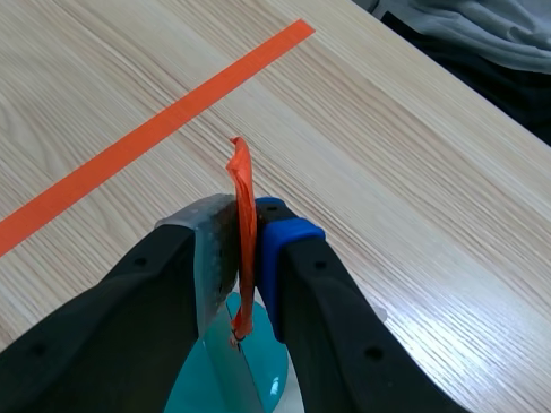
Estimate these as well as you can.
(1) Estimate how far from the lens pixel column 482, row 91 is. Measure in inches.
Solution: 25.6 in
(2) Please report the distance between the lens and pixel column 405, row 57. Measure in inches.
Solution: 16.3 in
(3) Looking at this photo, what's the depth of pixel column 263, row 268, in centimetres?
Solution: 11.5 cm
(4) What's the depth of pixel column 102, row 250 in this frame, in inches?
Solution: 11.3 in
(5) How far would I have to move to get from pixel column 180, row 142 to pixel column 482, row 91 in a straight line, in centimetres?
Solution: 51.1 cm
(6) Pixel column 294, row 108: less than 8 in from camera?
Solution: no
